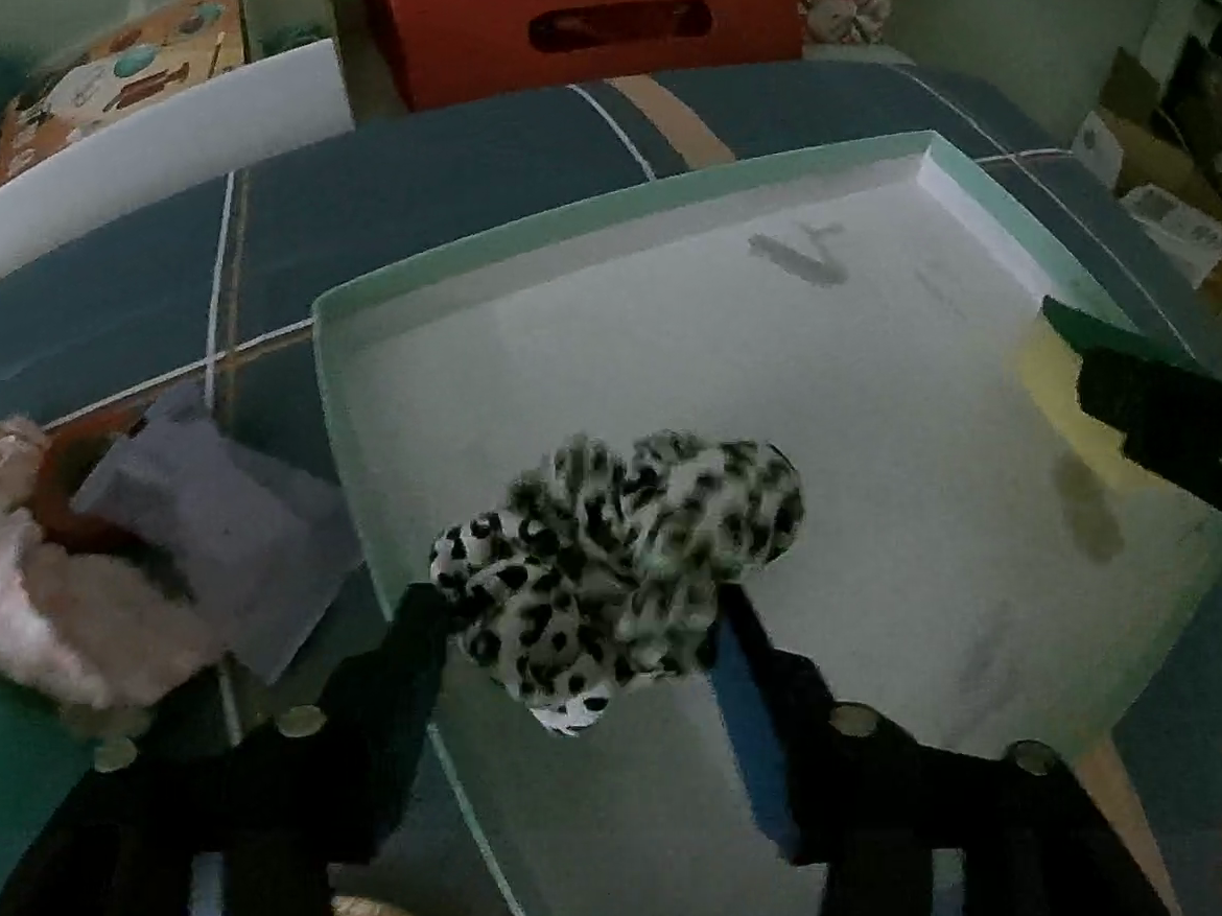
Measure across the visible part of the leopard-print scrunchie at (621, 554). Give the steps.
True size ~ 6.7 cm
Edges: (475, 665), (784, 453)
Size in pixels = sqrt((784 - 475)**2 + (665 - 453)**2) = 375 px
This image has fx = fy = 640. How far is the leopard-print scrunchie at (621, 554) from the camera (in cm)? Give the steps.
Distance = focal length * true size / size in pixels = 640 * 6.7 / 375 = 11.4 cm
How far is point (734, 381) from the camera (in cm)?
20.9
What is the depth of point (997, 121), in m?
0.323
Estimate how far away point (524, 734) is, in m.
0.153
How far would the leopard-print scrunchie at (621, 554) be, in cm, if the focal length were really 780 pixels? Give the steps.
Distance = focal length * true size / size in pixels = 780 * 6.7 / 375 = 13.9 cm
